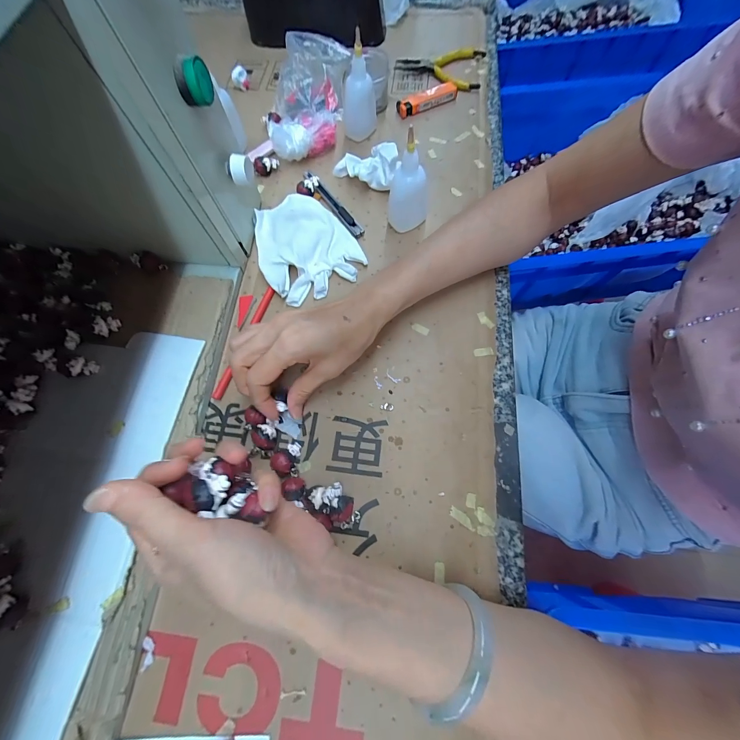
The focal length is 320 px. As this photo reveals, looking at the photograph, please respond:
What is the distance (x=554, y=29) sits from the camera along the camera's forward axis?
2.695 ft

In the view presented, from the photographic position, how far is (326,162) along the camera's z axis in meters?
0.407

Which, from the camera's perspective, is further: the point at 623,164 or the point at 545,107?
the point at 545,107

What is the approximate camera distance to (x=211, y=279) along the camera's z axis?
1.071 feet

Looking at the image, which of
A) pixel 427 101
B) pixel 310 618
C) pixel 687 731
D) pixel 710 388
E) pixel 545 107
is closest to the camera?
pixel 310 618

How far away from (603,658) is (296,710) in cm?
20.5

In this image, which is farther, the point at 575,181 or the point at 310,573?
the point at 575,181

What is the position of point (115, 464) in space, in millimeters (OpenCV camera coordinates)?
(-211, 78, 263)

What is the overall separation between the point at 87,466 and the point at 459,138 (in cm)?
53.1

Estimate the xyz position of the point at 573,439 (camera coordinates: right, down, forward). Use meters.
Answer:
(0.229, 0.078, 0.357)

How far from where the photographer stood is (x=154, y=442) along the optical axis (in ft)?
0.886

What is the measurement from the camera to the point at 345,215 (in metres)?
0.359

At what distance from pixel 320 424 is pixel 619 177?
0.339 m

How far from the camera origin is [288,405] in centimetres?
27.7

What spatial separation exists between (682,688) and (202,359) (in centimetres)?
39.9

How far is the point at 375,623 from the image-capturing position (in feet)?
0.524

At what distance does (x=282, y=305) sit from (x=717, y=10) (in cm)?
134.8

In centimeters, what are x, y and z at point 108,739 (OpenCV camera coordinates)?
(-17.5, 24.7, 21.3)

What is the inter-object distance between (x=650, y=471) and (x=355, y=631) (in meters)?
0.334

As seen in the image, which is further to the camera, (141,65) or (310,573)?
(141,65)

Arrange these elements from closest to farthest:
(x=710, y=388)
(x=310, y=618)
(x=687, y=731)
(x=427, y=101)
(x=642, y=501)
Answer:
(x=310, y=618) < (x=687, y=731) < (x=710, y=388) < (x=642, y=501) < (x=427, y=101)

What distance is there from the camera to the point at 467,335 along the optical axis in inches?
12.30

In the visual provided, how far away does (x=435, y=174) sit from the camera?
0.386m
